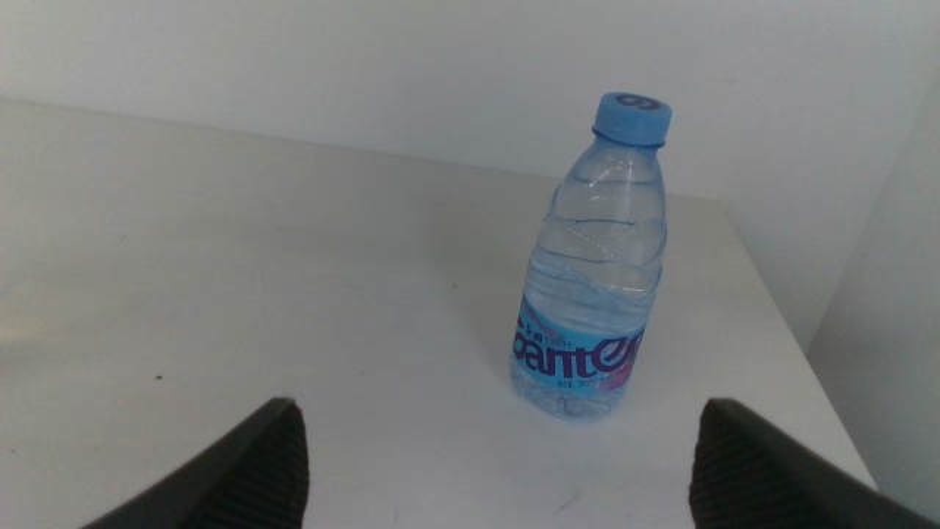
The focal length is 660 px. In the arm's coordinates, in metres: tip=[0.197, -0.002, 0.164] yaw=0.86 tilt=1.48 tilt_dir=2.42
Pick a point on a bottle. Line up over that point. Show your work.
Bottle: pixel (595, 259)
Spot straight below the gripper: below the picture
Gap right in the picture ≈ 0.054 m
Gap up in the picture ≈ 0.180 m
Picture right, in the arm's axes = (cos(yaw), sin(yaw)) = (cos(0.86), sin(0.86)) = (0.652, 0.758)
Picture up, in the arm's axes = (-sin(yaw), cos(yaw)) = (-0.758, 0.652)
Move = gap right * picture right + gap up * picture up = 0.054 * (0.652, 0.758) + 0.180 * (-0.758, 0.652) = (-0.101, 0.158) m
Target = tip + move = (0.197, -0.002) + (-0.101, 0.158) = (0.096, 0.156) m
Length of the move = sqrt((-0.101)^2 + 0.158^2) = 0.188 m
Lined up to begin with (within 0.02 m)? 0.188 >= 0.02, so no
